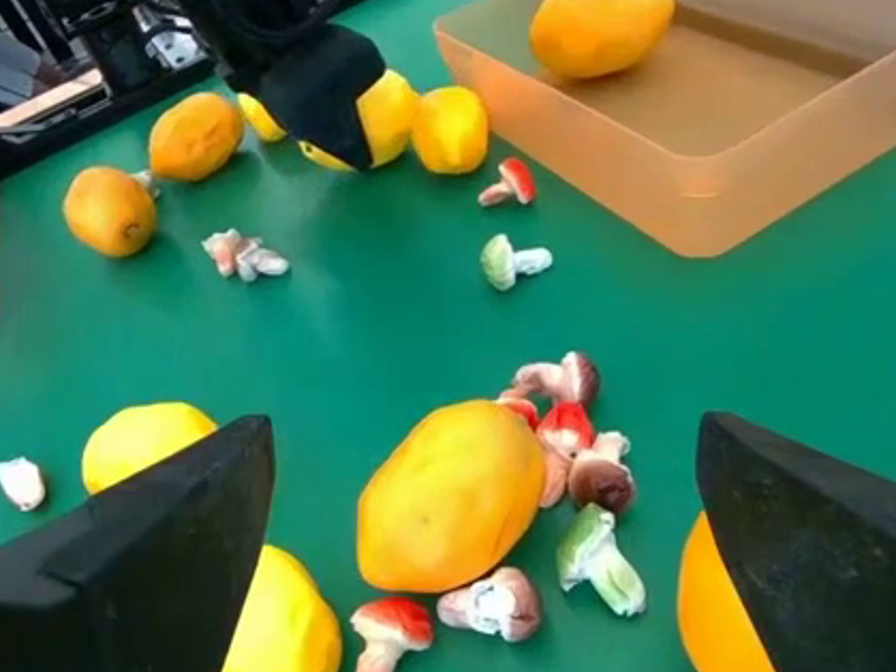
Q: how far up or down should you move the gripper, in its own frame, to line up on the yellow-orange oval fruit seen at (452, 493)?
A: You'd move 8 centimetres down.
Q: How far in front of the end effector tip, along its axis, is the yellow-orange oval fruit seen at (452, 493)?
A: 11 centimetres or so.
